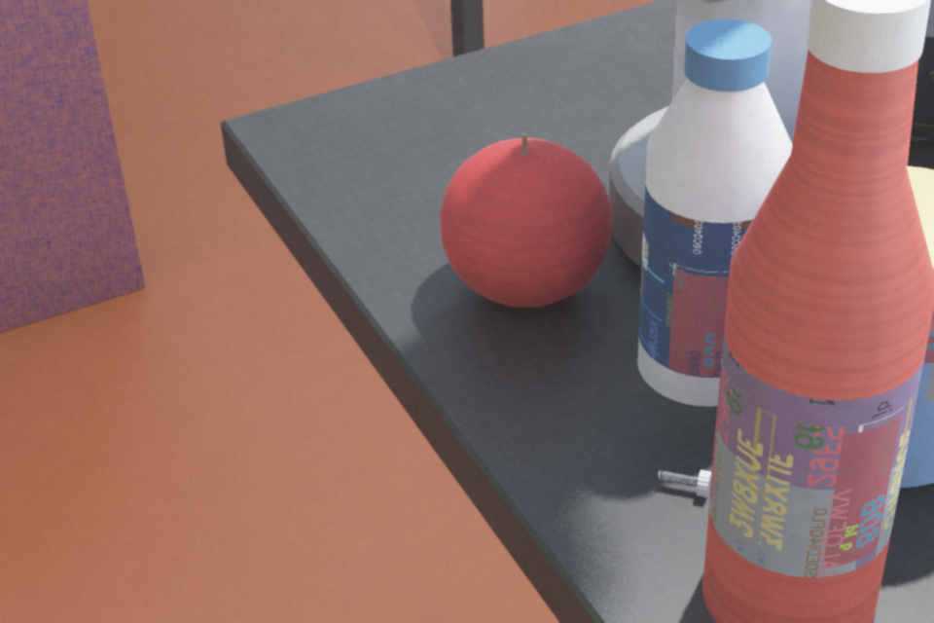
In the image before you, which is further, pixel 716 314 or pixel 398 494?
pixel 398 494

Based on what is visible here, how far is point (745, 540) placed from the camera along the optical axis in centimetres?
49.6

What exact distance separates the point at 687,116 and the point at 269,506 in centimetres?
123.8

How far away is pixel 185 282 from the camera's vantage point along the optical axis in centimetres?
206.1

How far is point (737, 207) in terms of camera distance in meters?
0.561

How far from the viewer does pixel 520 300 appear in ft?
2.134

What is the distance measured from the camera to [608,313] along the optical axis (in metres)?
0.669

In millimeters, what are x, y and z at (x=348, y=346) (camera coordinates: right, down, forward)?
(-149, 43, 1943)

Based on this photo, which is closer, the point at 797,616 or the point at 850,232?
the point at 850,232

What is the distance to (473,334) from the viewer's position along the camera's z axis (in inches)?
26.04

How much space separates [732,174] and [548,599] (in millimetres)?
170

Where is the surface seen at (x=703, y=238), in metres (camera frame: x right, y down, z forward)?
(0.087, -0.027, 0.571)

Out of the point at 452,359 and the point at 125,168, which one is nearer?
the point at 452,359

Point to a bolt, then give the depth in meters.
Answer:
(690,481), 0.578 meters

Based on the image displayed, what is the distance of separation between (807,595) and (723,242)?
13.8 centimetres

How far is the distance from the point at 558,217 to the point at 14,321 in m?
1.489

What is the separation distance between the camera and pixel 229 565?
5.433 ft

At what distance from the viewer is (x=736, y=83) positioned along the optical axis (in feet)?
1.782
